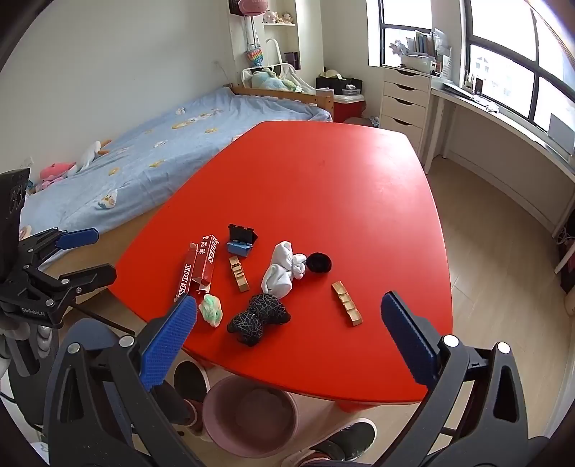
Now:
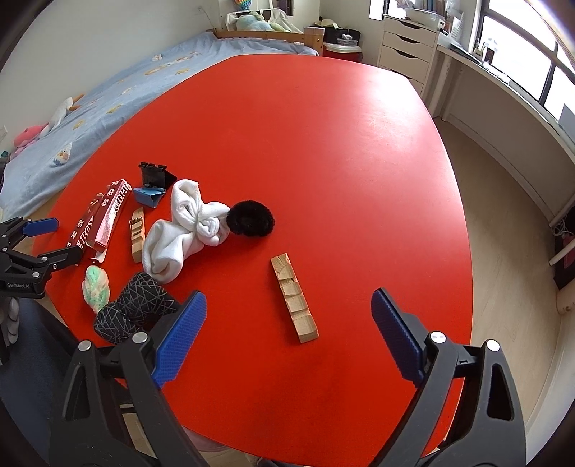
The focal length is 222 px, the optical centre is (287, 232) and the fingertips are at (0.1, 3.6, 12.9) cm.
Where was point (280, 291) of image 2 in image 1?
[339, 300]
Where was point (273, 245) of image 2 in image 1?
[331, 277]
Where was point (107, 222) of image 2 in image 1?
[206, 265]
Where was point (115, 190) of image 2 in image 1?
[207, 243]
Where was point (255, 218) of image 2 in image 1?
[322, 262]
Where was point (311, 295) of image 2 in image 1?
[357, 301]
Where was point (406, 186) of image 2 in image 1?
[406, 237]
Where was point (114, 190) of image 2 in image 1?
[207, 243]
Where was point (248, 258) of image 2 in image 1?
[318, 284]
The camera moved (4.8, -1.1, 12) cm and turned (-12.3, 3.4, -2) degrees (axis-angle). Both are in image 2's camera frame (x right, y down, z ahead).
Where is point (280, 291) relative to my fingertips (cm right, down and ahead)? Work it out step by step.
Match in image 1: (339, 300)
Lens distortion: too large to triangulate
Estimated depth ≈ 13.9 cm
Right of the camera = (x − centre x) × depth ÷ focal length = (280 − 287) × 13.9 ÷ 222 = -0.4 cm
Down from the camera = (y − centre y) × depth ÷ focal length = (291 − 232) × 13.9 ÷ 222 = 3.7 cm
Offset = (right, down, depth) − fingertips = (-0.4, 3.7, 13.9) − (0.1, 3.6, 12.9) = (-0.5, 0.1, 1.0) cm
Between the fingers? maybe
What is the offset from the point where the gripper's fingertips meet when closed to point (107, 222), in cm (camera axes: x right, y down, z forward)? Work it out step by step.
Match in image 1: (206, 265)
Lens distortion: too large to triangulate
Estimated depth ≈ 15.9 cm
Right of the camera ≈ -17.1 cm
Down from the camera ≈ -0.9 cm
Offset = (right, down, depth) − fingertips = (-17.1, -0.9, 15.9) − (0.1, 3.6, 12.9) = (-17.2, -4.5, 3.0) cm
Between the fingers? no
